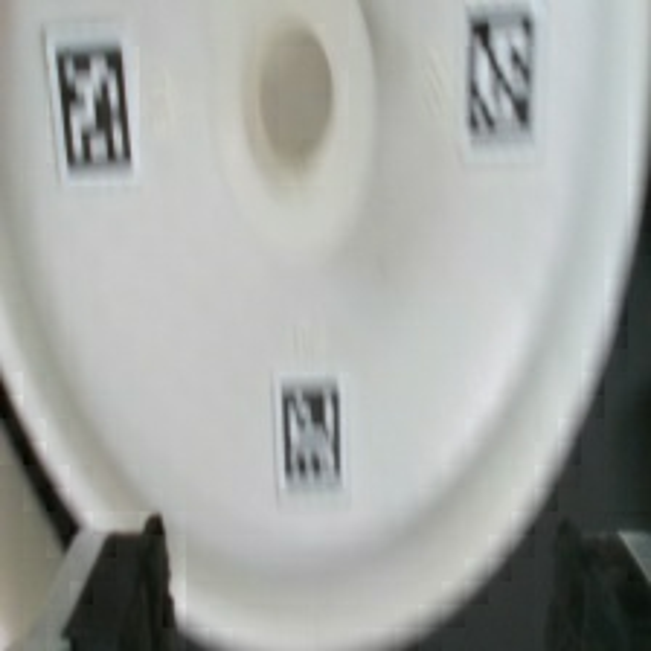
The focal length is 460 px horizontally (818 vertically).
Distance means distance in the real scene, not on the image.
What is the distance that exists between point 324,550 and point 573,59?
0.402 ft

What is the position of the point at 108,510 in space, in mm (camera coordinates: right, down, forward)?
(-77, 37, 161)

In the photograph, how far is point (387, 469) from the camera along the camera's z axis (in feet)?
0.535

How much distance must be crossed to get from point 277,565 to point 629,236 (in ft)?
0.455

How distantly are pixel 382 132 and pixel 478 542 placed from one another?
9.2 cm

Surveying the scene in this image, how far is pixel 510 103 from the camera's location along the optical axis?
144 millimetres

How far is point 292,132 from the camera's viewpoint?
0.144 meters

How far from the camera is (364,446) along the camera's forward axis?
162 millimetres

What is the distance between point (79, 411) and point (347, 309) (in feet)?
0.297

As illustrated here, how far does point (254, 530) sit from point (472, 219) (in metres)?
0.098

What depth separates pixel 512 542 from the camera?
0.567ft

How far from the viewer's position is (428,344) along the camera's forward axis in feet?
0.514

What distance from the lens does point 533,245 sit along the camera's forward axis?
151 mm

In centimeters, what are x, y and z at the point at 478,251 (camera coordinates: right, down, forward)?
(4.9, -1.3, 15.2)

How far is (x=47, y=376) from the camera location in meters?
0.151

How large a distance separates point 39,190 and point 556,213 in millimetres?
166

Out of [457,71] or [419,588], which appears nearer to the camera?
[457,71]

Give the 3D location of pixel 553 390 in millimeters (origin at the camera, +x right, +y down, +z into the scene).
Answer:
(78, 14, 160)

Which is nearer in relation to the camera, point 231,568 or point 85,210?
point 85,210

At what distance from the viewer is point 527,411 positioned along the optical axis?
0.530 ft

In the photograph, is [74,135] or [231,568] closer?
[74,135]
